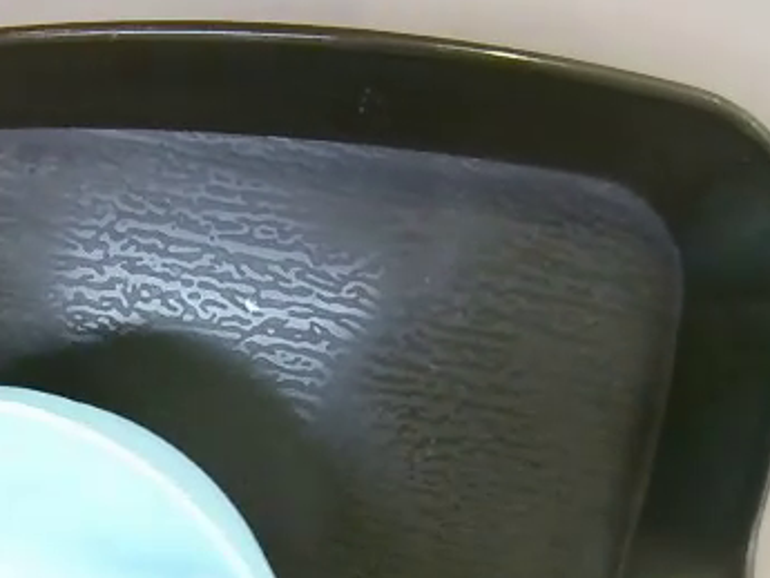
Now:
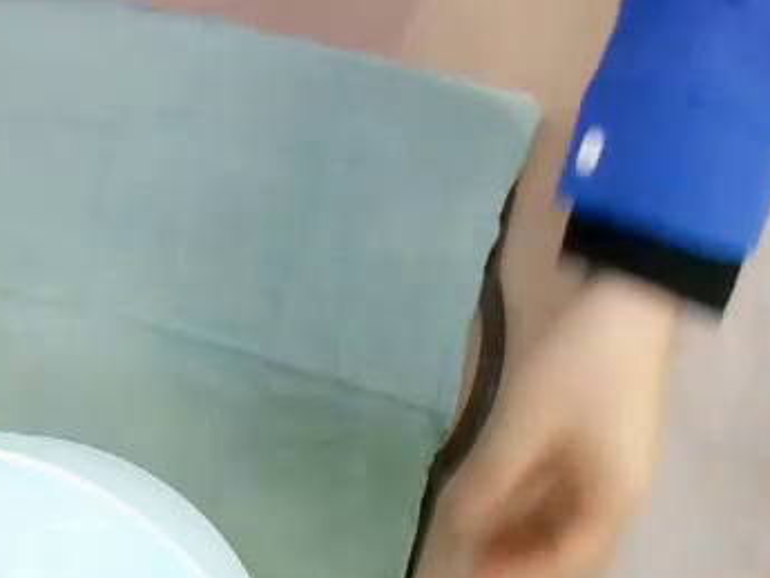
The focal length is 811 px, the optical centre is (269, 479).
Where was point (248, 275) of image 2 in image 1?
hidden
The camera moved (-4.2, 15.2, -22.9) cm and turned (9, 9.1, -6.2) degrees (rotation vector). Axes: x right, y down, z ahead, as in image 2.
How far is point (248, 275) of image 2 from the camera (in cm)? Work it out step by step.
Match in image 1: hidden, so can't triangulate
Estimated depth ≈ 40.8 cm
